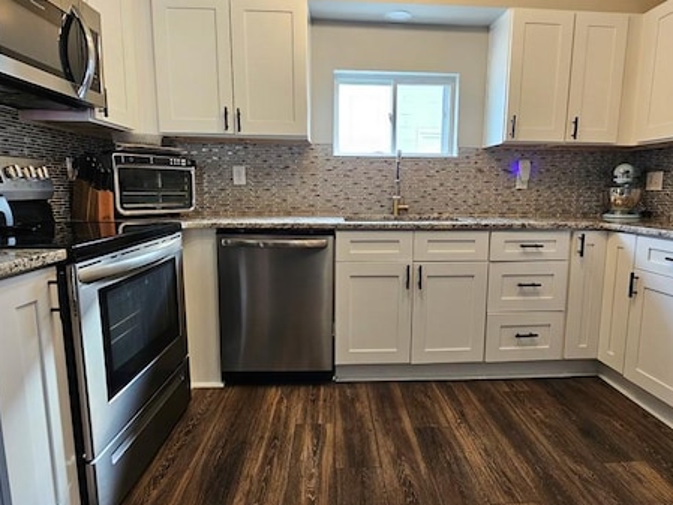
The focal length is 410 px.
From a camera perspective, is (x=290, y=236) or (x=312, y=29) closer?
(x=290, y=236)

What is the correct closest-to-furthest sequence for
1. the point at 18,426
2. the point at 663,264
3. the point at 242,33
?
the point at 18,426 → the point at 663,264 → the point at 242,33

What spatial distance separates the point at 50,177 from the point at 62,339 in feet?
3.71

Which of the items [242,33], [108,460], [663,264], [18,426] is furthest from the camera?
[242,33]

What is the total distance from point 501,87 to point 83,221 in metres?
2.43

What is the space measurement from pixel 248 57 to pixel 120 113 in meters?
0.73

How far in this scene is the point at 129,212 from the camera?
2075mm

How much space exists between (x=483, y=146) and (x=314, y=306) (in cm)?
157

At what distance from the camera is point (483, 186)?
2.72 metres

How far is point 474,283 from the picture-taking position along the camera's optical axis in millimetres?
2257

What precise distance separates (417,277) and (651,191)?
1706 millimetres

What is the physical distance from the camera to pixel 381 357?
7.58 ft

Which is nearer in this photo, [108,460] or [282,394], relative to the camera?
[108,460]

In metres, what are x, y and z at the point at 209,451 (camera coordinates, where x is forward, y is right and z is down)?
(1.76, -0.53, 0.83)

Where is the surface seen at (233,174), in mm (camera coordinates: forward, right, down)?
(2644, -659, -507)

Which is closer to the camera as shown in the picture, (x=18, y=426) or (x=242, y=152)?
(x=18, y=426)

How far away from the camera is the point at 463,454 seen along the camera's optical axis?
1.71m

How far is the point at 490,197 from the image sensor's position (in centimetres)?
273

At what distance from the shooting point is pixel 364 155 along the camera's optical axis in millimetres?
2688

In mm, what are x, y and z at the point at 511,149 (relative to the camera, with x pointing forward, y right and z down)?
(2682, 1190, -703)

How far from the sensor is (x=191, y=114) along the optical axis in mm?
2320

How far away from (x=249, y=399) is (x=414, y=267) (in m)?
1.12

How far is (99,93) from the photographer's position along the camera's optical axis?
5.95 ft
